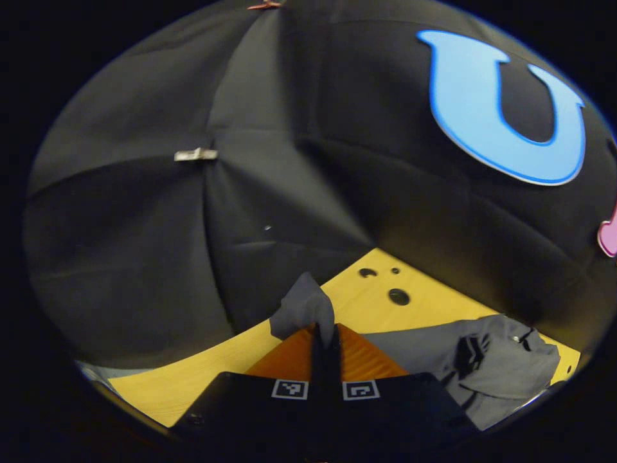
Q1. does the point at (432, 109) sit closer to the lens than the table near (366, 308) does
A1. yep

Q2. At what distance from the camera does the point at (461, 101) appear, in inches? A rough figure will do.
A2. ~8 inches

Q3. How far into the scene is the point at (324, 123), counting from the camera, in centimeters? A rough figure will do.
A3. ~41 centimeters

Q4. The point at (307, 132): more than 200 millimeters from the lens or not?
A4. yep

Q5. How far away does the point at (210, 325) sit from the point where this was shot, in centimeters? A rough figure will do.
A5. ~55 centimeters

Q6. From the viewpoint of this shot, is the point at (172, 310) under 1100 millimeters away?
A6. yep

